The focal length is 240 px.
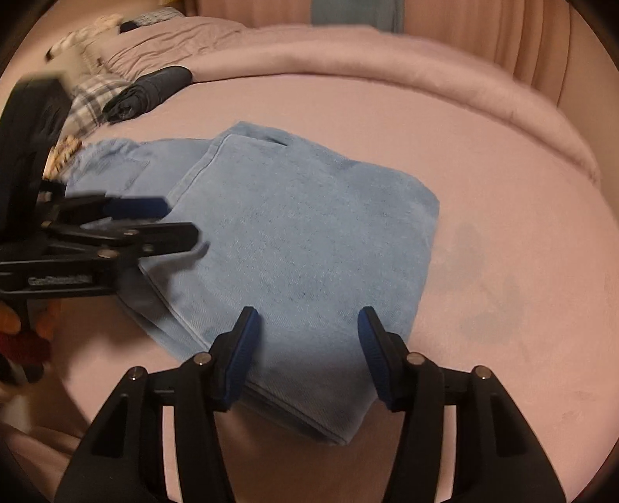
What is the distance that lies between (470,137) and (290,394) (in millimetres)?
380

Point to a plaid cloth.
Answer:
(87, 107)

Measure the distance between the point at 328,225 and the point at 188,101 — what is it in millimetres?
467

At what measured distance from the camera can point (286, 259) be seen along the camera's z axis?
14.4cm

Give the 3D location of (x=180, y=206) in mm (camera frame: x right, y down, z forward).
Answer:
(-100, -35, 164)

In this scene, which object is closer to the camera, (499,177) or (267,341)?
(267,341)

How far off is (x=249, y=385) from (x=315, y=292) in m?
0.062

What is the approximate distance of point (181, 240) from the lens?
5.16 inches

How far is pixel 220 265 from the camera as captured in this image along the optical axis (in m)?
0.143

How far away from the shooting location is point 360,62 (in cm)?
36.3

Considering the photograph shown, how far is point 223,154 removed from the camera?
0.210 m

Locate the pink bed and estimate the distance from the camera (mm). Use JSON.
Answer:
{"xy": [504, 173], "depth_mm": 212}

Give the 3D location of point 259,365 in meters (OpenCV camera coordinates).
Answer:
(-0.025, 0.057, 0.108)

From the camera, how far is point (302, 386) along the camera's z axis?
10.4 centimetres

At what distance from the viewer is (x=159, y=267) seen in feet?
0.447

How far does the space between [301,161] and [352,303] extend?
0.438 feet

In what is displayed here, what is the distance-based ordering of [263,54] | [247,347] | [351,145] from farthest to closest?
[263,54] → [351,145] → [247,347]

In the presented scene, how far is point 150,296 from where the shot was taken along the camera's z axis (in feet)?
0.430

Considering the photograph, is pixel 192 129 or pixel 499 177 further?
pixel 192 129
